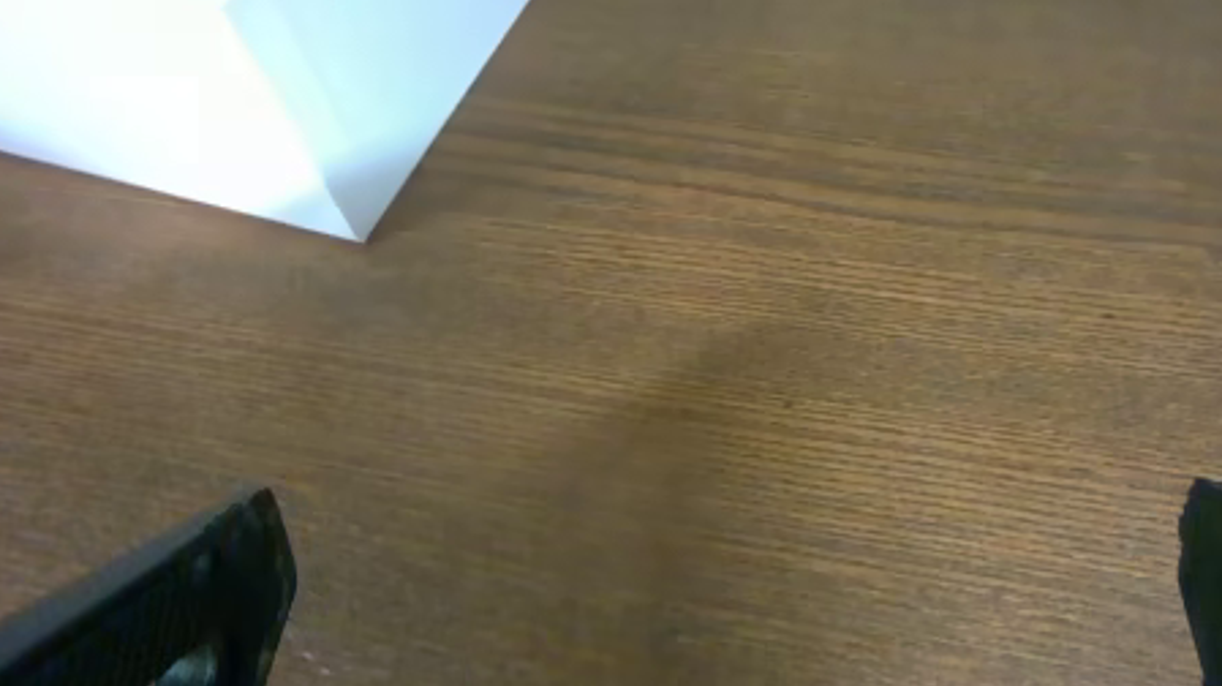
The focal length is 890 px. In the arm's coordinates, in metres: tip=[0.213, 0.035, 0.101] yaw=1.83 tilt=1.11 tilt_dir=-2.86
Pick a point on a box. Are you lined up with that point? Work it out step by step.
Box: pixel (205, 53)
Where the gripper would land if lowered straight down: below the image
Error right in the image: about -0.129 m
Error up in the image: about 0.134 m
Image right, in the arm's axes = (cos(yaw), sin(yaw)) = (cos(1.83), sin(1.83)) = (-0.256, 0.967)
Image up, in the arm's axes = (-sin(yaw), cos(yaw)) = (-0.967, -0.256)
Move = error right * image right + error up * image up = -0.129 * (-0.256, 0.967) + 0.134 * (-0.967, -0.256) = (-0.097, -0.159) m
New position = tip + move = (0.213, 0.035) + (-0.097, -0.159) = (0.116, -0.124) m
Distance to move = sqrt((-0.097)^2 + (-0.159)^2) = 0.186 m
Lined up (within 0.02 m)? 0.186 >= 0.02, so no
